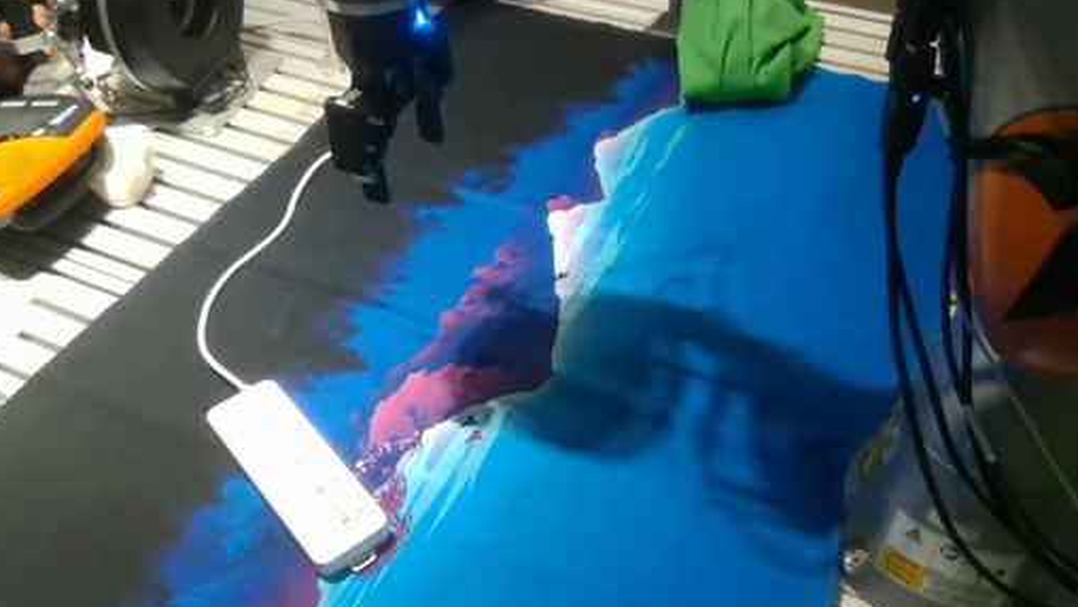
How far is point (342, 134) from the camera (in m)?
0.74
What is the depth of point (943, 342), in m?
0.69
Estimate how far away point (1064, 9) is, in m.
0.45
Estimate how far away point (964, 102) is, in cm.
51.1
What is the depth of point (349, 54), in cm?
72.3
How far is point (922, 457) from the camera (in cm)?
69.2
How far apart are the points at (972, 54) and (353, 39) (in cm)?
42.2
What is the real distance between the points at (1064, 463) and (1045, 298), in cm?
20.1
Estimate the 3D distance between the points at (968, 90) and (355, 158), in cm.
43.4
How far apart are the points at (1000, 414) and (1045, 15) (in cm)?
29.0
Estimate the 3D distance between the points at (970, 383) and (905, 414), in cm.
5.4
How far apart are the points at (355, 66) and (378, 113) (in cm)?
4.3
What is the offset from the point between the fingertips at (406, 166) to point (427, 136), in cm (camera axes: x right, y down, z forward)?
1.6, -3.1, 2.4
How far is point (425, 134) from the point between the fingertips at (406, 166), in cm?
4.2
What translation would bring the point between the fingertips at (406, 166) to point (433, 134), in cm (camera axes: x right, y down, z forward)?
2.2, -3.2, 1.8
